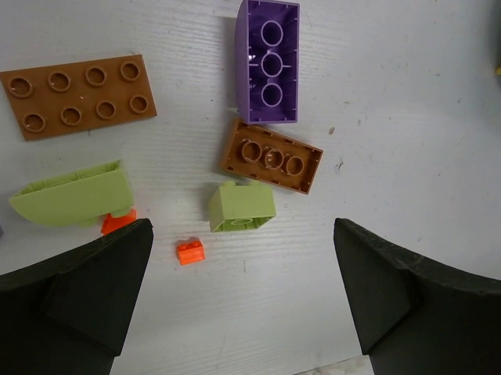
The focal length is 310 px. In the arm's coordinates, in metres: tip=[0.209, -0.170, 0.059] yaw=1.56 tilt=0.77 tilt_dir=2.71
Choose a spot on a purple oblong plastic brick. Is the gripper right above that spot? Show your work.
Purple oblong plastic brick: at (267, 30)
Where the gripper would land: (229, 215)
Gap right in the image ≈ 0.027 m
Gap up in the image ≈ 0.099 m
Image right, in the arm's axes = (cos(yaw), sin(yaw)) = (cos(1.56), sin(1.56)) = (0.011, 1.000)
Image up, in the arm's axes = (-sin(yaw), cos(yaw)) = (-1.000, 0.011)
Move = gap right × image right + gap up × image up = 0.027 × (0.011, 1.000) + 0.099 × (-1.000, 0.011) = (-0.099, 0.028) m
Target = tip + move = (0.209, -0.170) + (-0.099, 0.028) = (0.110, -0.142) m
Distance to move = √((-0.099)² + 0.028²) = 0.103 m
Lined up (within 0.02 m)? 0.103 ≥ 0.02, so no
